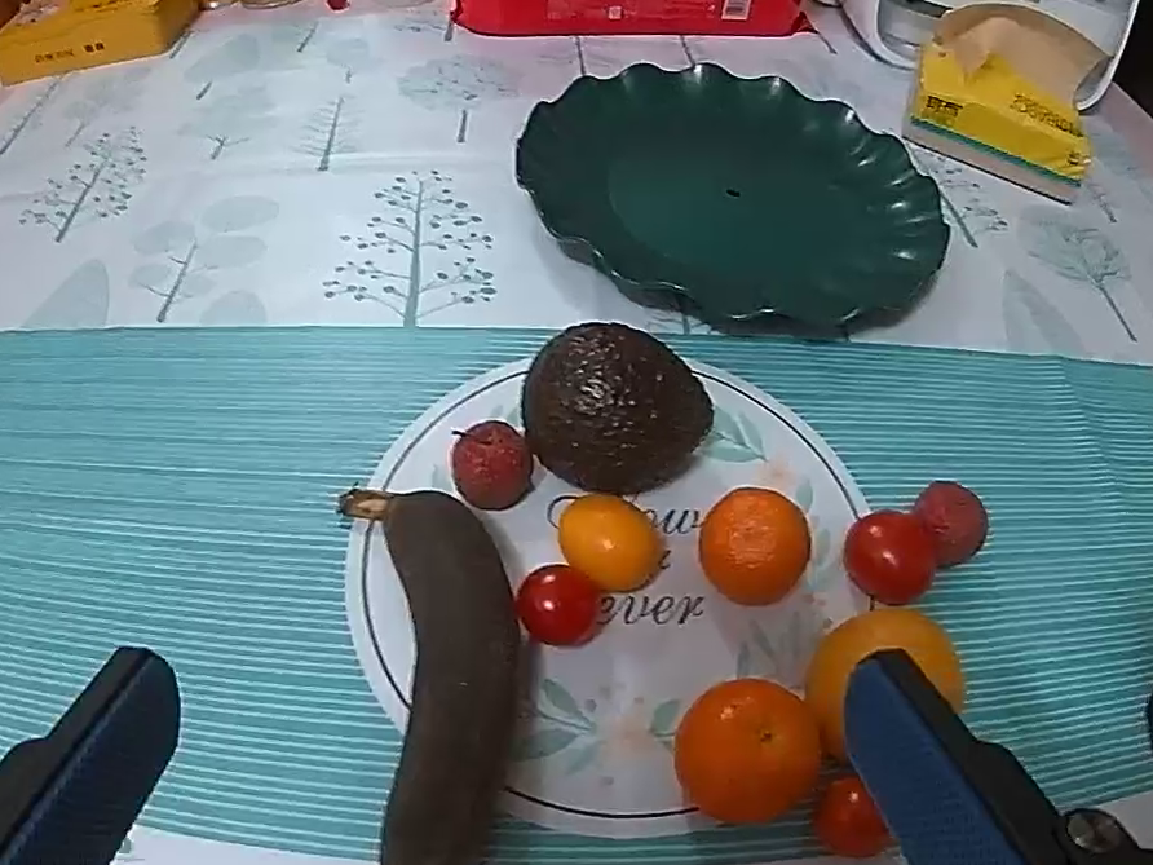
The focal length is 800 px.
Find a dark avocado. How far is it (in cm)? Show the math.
Position in the image: (618, 415)
Opposite edges: (536, 358), (687, 461)
Apparent size = √((687 - 536)² + (461 - 358)²) = 183 px
Actual size ≈ 6.6 cm
Depth = focal length · actual size / apparent size = 800 · 6.6 / 183 = 28.9 cm
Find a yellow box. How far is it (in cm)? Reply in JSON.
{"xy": [129, 18], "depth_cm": 54.9}
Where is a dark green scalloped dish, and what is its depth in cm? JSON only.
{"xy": [703, 188], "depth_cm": 41.8}
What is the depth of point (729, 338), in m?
0.357
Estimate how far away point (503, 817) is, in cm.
23.0
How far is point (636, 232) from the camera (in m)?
0.397
